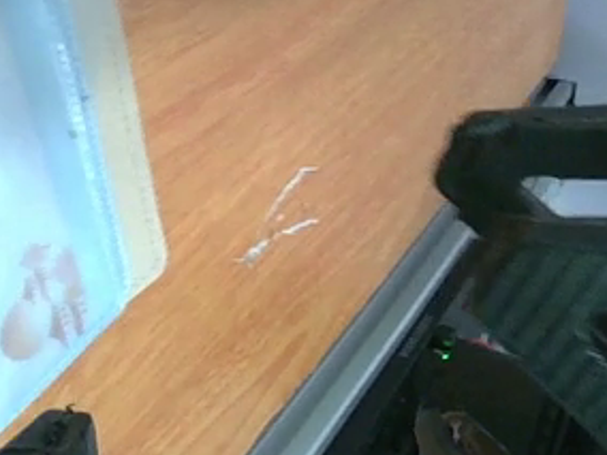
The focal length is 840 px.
Pick the nearer of the spot at pixel (x=33, y=265) and the spot at pixel (x=479, y=312).
A: the spot at pixel (x=33, y=265)
B: the spot at pixel (x=479, y=312)
B
Find the distance between the spot at pixel (x=398, y=22) and the spot at pixel (x=387, y=99).
A: 16 mm
B: 29 mm
C: 52 mm
B
Please give distance of the spot at pixel (x=80, y=389) from the spot at pixel (x=533, y=291).
A: 115 mm
B: 214 mm
A
Which is the far one, the spot at pixel (x=533, y=291) or the spot at pixel (x=80, y=389)?
A: the spot at pixel (x=533, y=291)
B: the spot at pixel (x=80, y=389)
B
